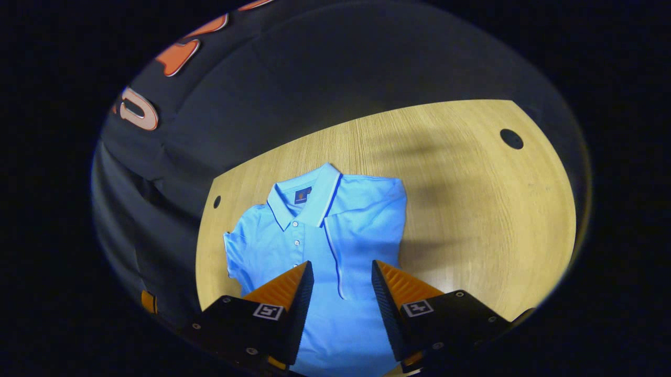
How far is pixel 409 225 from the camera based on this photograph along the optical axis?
201mm

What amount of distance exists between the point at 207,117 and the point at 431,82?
1.559ft

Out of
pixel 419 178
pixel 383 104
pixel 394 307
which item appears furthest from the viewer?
pixel 383 104

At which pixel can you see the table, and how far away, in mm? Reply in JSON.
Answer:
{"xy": [472, 209], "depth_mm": 165}

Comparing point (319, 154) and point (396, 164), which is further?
point (319, 154)

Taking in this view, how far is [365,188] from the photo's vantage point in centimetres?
25.0

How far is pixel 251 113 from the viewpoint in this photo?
28.6 centimetres

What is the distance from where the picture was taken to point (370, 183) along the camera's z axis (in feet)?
0.82

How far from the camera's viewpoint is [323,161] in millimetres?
324

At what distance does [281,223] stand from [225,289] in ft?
0.95

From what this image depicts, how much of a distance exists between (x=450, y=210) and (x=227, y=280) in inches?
19.15

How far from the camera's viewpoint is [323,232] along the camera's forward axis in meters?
0.24

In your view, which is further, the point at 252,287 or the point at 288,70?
the point at 252,287

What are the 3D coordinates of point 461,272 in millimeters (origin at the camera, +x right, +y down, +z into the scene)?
(150, 109, 137)

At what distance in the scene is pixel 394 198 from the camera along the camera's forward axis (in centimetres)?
21.9

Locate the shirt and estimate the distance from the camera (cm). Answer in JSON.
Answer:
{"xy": [272, 246], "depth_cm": 27.3}

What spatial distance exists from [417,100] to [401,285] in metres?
0.35

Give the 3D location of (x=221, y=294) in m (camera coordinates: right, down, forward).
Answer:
(-0.309, 0.308, 0.286)

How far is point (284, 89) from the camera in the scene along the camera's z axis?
0.775 feet
